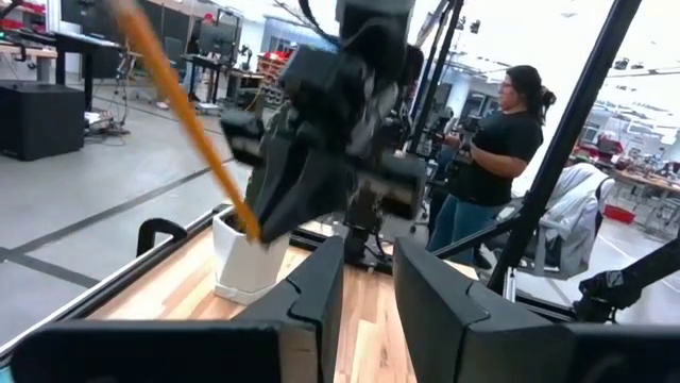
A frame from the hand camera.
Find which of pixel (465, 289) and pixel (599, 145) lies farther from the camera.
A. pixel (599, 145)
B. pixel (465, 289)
A
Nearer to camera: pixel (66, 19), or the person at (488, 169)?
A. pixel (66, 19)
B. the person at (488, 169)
B
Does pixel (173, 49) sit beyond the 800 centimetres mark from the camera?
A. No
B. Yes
A
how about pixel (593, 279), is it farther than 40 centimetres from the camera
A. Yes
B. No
A
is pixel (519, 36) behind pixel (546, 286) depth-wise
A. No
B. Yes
B
